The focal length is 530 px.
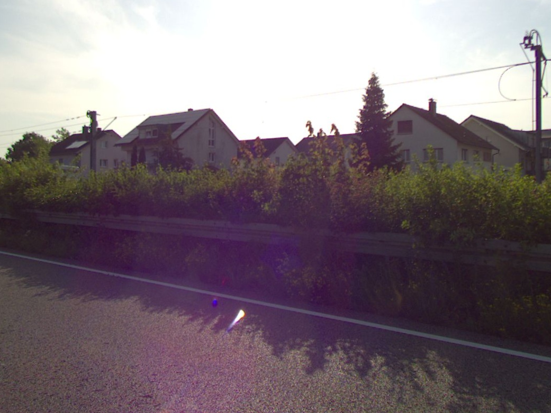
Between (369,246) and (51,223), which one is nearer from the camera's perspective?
(369,246)

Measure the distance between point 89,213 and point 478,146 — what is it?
4866 cm

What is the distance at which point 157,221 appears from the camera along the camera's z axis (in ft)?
29.1

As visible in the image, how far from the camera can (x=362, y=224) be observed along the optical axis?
21.8ft

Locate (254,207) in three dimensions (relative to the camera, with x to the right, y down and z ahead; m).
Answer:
(-0.33, 0.00, 8.07)

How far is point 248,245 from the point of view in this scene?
27.6ft

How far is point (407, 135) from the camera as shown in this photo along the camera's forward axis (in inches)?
2052

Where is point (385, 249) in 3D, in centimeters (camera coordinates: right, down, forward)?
(132, 50, 654)

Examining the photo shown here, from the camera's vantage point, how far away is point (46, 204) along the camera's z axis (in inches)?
434

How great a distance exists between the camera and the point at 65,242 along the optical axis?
35.6ft

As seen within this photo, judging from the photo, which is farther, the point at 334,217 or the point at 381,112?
the point at 381,112

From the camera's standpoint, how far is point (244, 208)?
26.2 ft

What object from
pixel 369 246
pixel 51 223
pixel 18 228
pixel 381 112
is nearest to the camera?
pixel 369 246

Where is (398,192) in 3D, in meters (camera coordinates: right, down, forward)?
(1.57, -0.18, 6.93)

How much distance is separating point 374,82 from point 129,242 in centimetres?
3579

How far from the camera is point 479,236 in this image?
17.9 feet

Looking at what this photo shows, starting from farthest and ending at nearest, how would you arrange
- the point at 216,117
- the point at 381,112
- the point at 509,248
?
1. the point at 216,117
2. the point at 381,112
3. the point at 509,248

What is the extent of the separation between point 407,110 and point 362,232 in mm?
47776

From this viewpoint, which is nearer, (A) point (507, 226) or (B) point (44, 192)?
(A) point (507, 226)

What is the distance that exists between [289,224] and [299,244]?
0.95ft

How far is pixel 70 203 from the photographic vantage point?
10.3 m

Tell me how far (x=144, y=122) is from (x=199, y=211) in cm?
6468

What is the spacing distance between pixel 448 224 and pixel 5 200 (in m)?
10.3
